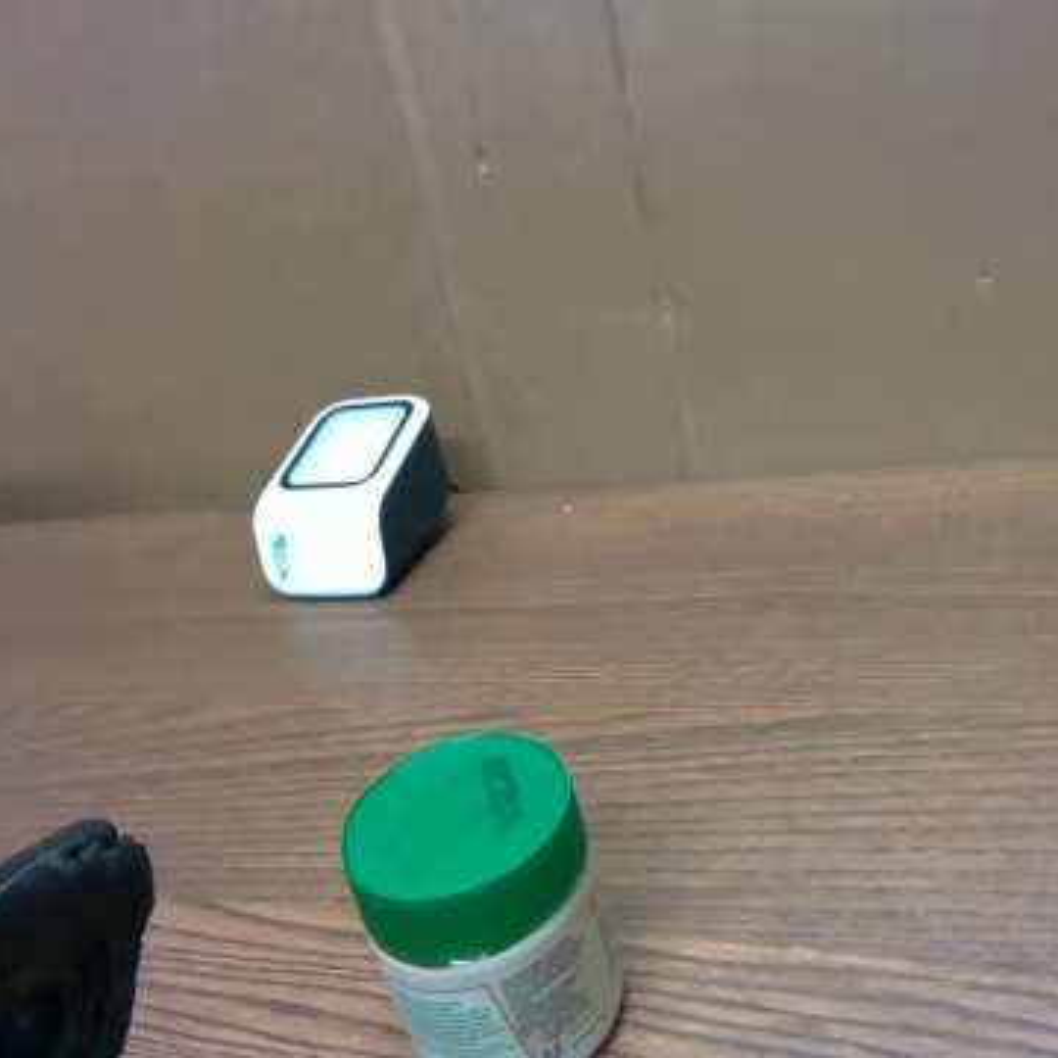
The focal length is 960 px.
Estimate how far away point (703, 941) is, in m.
0.31
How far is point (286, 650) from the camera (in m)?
0.54
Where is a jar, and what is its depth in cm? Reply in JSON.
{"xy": [474, 883], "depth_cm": 24.0}
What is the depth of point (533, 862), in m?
0.24
